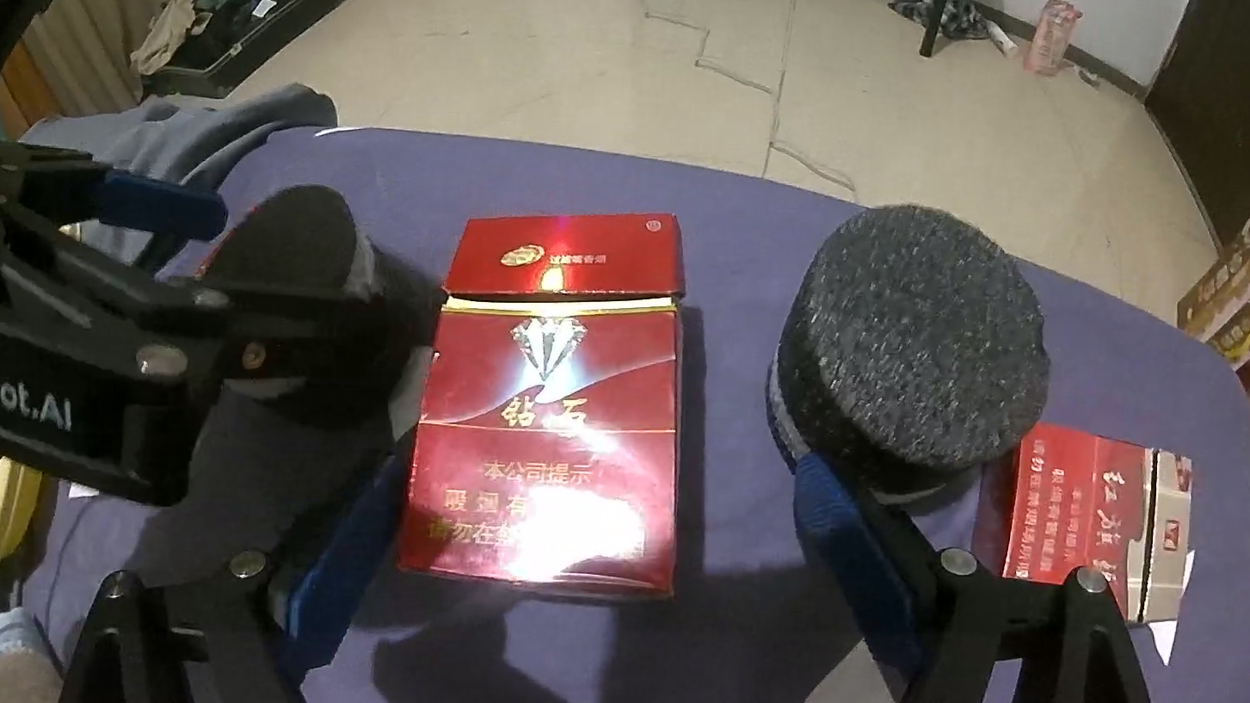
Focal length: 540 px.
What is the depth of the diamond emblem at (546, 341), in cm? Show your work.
Actual size ≈ 1.4 cm
Edges: (526, 356), (578, 321)
Apparent size = √((578 - 526)² + (356 - 321)²) = 63 px
Distance = focal length × actual size / apparent size = 540 × 1.4 / 63 = 12.0 cm
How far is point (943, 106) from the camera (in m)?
1.02
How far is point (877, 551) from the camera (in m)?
0.07
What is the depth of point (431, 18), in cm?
134.0
